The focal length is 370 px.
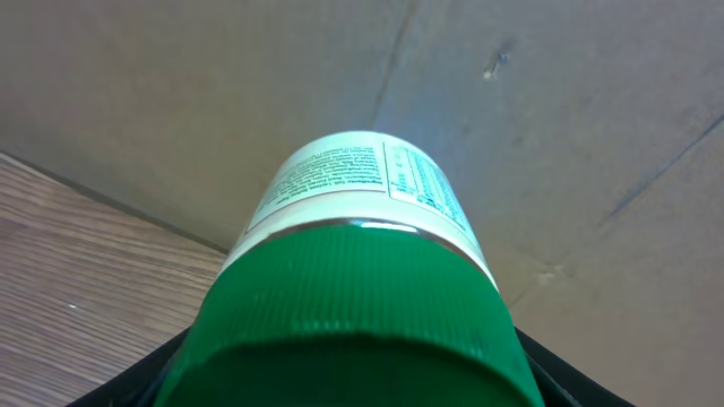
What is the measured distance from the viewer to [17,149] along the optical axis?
1.090ft

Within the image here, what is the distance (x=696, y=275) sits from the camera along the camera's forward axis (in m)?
0.221

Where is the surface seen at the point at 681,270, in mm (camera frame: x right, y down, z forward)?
(197, 42, 221)

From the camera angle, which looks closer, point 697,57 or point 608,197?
point 697,57

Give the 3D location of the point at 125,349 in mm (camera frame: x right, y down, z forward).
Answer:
(-159, 101, 247)

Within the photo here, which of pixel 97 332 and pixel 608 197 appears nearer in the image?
pixel 608 197

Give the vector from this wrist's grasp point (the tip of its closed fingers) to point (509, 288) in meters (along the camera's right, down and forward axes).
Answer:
(0.112, 0.029, 0.175)

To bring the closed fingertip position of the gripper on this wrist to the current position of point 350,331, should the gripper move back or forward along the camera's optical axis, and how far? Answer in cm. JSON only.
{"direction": "back", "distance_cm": 4.1}

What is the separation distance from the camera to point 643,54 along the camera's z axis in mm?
157

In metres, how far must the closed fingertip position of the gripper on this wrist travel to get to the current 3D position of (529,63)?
0.150

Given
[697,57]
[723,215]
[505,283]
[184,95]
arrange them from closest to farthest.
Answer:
[697,57], [723,215], [184,95], [505,283]

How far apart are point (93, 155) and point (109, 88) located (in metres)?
0.083

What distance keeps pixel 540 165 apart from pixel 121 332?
0.960 feet

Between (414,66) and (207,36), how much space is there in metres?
0.120

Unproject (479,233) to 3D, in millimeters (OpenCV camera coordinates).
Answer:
(80, 21, 245)

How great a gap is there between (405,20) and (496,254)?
163 mm

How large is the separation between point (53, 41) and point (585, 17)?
0.312 meters

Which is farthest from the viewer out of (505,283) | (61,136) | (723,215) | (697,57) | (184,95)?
(61,136)

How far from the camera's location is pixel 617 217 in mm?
210

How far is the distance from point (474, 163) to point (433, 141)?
0.027 meters

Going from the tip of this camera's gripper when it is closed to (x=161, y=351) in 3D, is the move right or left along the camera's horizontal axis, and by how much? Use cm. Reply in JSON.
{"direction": "left", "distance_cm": 3.9}

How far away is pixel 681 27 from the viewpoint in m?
0.148

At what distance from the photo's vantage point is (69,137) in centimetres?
30.0

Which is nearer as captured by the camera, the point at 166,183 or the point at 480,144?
the point at 480,144

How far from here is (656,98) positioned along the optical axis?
167 millimetres

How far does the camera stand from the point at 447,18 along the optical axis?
0.555ft

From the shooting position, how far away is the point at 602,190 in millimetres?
202
